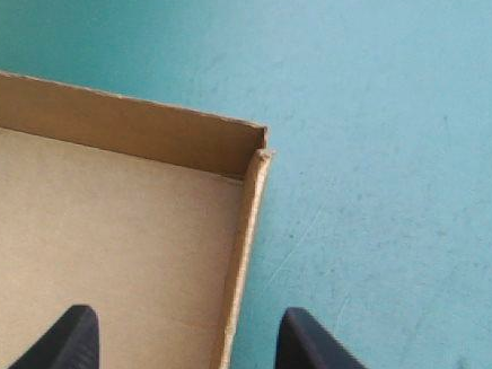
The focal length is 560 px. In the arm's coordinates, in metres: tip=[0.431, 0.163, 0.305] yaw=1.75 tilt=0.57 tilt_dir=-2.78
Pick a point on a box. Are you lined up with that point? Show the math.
Box: pixel (44, 196)
Where the gripper would land: (222, 325)
Offset right in the image: about -0.115 m
Offset up in the image: about 0.080 m
Image right, in the arm's axes = (cos(yaw), sin(yaw)) = (cos(1.75), sin(1.75)) = (-0.178, 0.984)
Image up, in the arm's axes = (-sin(yaw), cos(yaw)) = (-0.984, -0.178)
Move = offset right * image right + offset up * image up = -0.115 * (-0.178, 0.984) + 0.080 * (-0.984, -0.178) = (-0.058, -0.127) m
Goal = tip + move = (0.431, 0.163) + (-0.058, -0.127) = (0.373, 0.036) m
Distance to move = sqrt((-0.058)^2 + (-0.127)^2) = 0.140 m
Lined up (within 0.02 m)? 0.140 >= 0.02, so no
